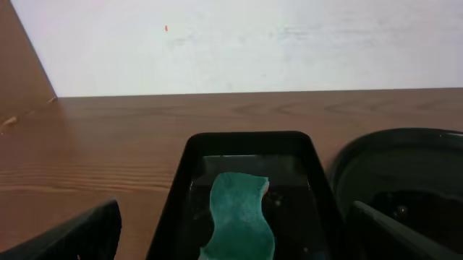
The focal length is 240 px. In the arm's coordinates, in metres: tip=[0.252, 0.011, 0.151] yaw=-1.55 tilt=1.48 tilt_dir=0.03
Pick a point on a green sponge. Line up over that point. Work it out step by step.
Green sponge: pixel (241, 241)
Going straight down, the gripper lands: below the picture
Error right in the picture ≈ 0.004 m
Error up in the picture ≈ 0.074 m
Picture right, in the arm's axes = (cos(yaw), sin(yaw)) = (cos(-1.55), sin(-1.55)) = (0.021, -1.000)
Picture up, in the arm's axes = (-sin(yaw), cos(yaw)) = (1.000, 0.021)
Move = error right · picture right + error up · picture up = 0.004 · (0.021, -1.000) + 0.074 · (1.000, 0.021) = (0.074, -0.002) m
Goal = tip + move = (0.252, 0.011) + (0.074, -0.002) = (0.326, 0.009) m
Distance to move = √(0.074² + (-0.002)²) = 0.074 m
Lined up before the move (within 0.02 m)? 0.074 ≥ 0.02, so no
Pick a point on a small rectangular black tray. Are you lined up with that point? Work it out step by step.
Small rectangular black tray: pixel (273, 154)
Going straight down, the gripper lands: below the picture
Error right in the picture ≈ 0.058 m
Error up in the picture ≈ 0.240 m
Picture right, in the arm's axes = (cos(yaw), sin(yaw)) = (cos(-1.55), sin(-1.55)) = (0.021, -1.000)
Picture up, in the arm's axes = (-sin(yaw), cos(yaw)) = (1.000, 0.021)
Move = error right · picture right + error up · picture up = 0.058 · (0.021, -1.000) + 0.240 · (1.000, 0.021) = (0.241, -0.053) m
Goal = tip + move = (0.252, 0.011) + (0.241, -0.053) = (0.493, -0.042) m
Distance to move = √(0.241² + (-0.053)²) = 0.247 m
Lined up (within 0.02 m)? 0.247 ≥ 0.02, so no
